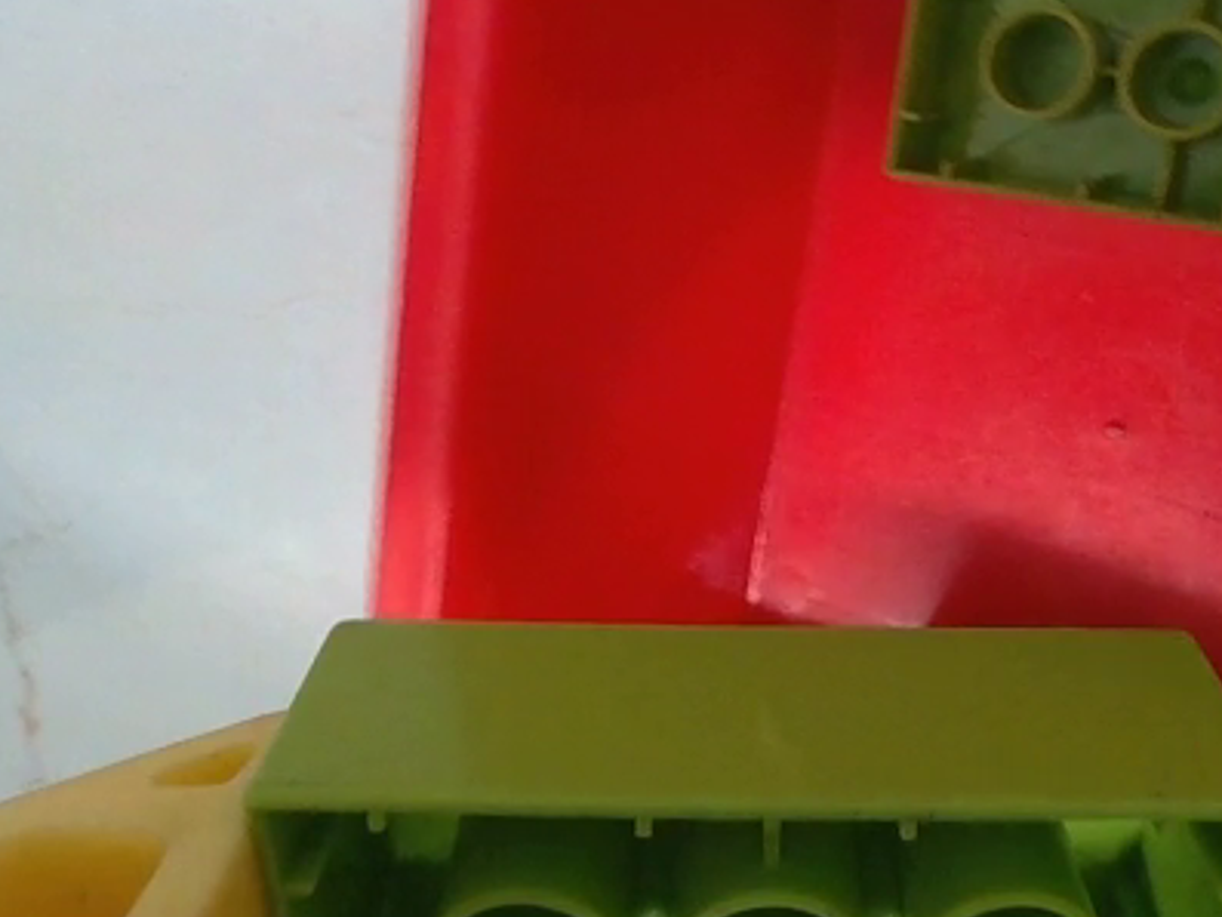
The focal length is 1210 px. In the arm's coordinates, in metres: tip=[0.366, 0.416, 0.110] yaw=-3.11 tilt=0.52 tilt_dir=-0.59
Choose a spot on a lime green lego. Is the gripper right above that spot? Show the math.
Lime green lego: at (774, 838)
Spot straight below the gripper: (768, 779)
Error right in the picture ≈ 0.008 m
Error up in the picture ≈ 0.007 m (measured in the arm's xy plane; from this camera angle, the point appears below the landing spot)
Picture right, in the arm's axes = (cos(yaw), sin(yaw)) = (cos(-3.11), sin(-3.11)) = (-1.000, -0.032)
Picture up, in the arm's axes = (-sin(yaw), cos(yaw)) = (0.032, -1.000)
Move = error right × picture right + error up × picture up = 0.008 × (-1.000, -0.032) + 0.007 × (0.032, -1.000) = (-0.008, -0.007) m
Target = tip + move = (0.366, 0.416) + (-0.008, -0.007) = (0.358, 0.409) m
Distance to move = √((-0.008)² + (-0.007)²) = 0.011 m
Lined up (within 0.02 m)? 0.011 < 0.02, so yes
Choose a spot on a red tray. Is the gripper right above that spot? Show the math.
Red tray: at (598, 226)
Spot straight below the gripper: (768, 779)
Error right in the picture ≈ -0.034 m
Error up in the picture ≈ 0.040 m
Picture right, in the arm's axes = (cos(yaw), sin(yaw)) = (cos(-3.11), sin(-3.11)) = (-1.000, -0.032)
Picture up, in the arm's axes = (-sin(yaw), cos(yaw)) = (0.032, -1.000)
Move = error right × picture right + error up × picture up = -0.034 × (-1.000, -0.032) + 0.040 × (0.032, -1.000) = (0.035, -0.039) m
Target = tip + move = (0.366, 0.416) + (0.035, -0.039) = (0.401, 0.377) m
Distance to move = √(0.035² + (-0.039)²) = 0.052 m
Lined up (within 0.02 m)? 0.052 ≥ 0.02, so no
